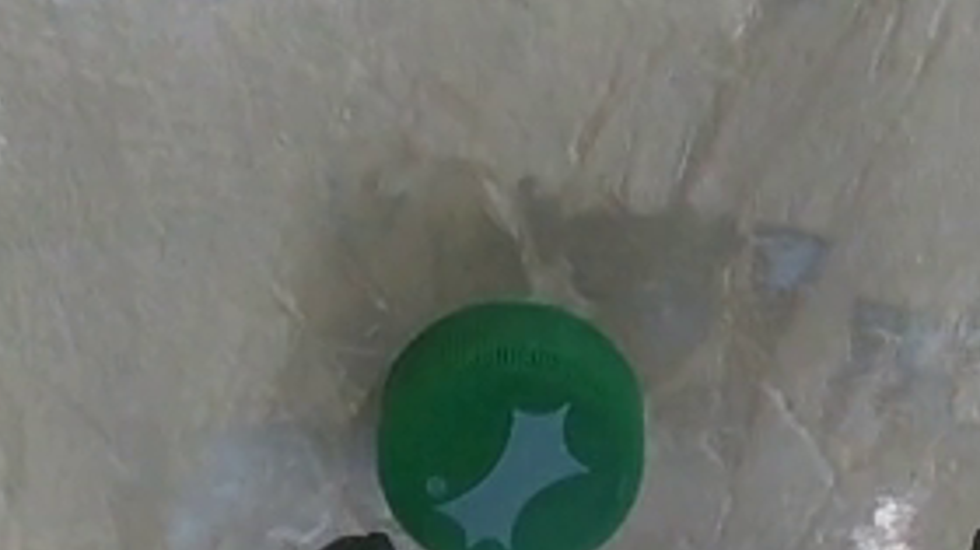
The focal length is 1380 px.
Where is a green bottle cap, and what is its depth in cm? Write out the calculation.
Pixel: (512, 401)
Edge pixels: (379, 437), (642, 437)
Size in pixels = 642 - 379 = 263 px
True size ≈ 2.9 cm
Distance = focal length × true size / size in pixels = 1380 × 2.9 / 263 = 15.2 cm
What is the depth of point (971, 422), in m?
0.167
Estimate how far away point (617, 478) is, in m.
0.153
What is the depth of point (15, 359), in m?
0.150
